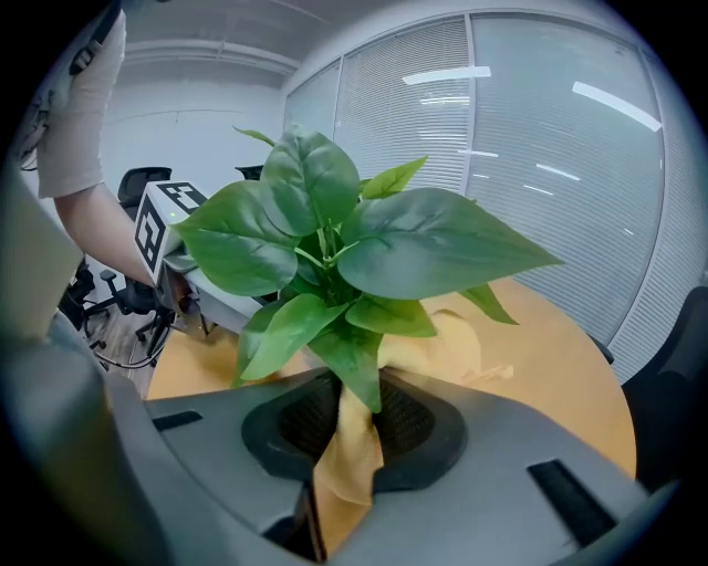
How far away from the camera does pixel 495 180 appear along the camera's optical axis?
0.598m

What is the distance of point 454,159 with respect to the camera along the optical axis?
693 millimetres

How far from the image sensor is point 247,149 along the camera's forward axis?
1.529m

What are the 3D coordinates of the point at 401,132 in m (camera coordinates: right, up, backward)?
(0.275, 0.938, -0.818)

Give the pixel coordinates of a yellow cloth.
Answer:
[352,459]

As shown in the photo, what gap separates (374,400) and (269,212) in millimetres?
129

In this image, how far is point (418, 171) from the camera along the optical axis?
0.843 meters

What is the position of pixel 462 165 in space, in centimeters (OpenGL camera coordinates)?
(54.7, 60.5, -67.4)

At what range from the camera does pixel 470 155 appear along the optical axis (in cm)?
62.9

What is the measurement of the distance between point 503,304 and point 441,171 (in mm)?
780

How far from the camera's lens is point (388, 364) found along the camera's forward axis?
0.096 meters

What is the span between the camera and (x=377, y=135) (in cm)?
92.6

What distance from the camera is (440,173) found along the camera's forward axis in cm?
76.5
